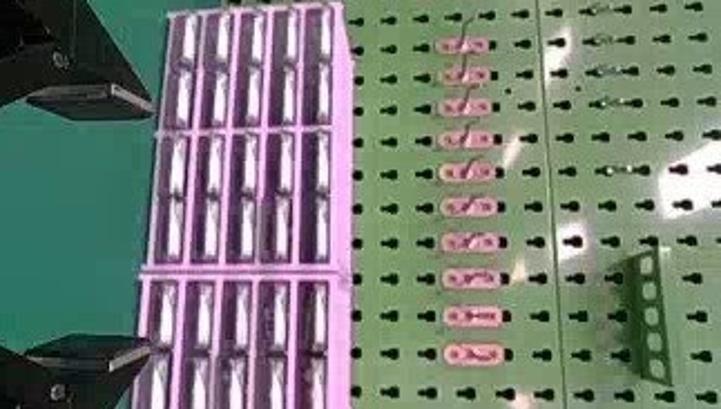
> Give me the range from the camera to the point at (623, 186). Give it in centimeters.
Roughly 66.5 cm from the viewpoint.
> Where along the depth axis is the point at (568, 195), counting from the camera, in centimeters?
Around 66.8 cm.
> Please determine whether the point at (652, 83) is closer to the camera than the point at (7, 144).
No
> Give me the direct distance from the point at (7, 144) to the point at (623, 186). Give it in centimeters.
Roughly 69.9 cm.
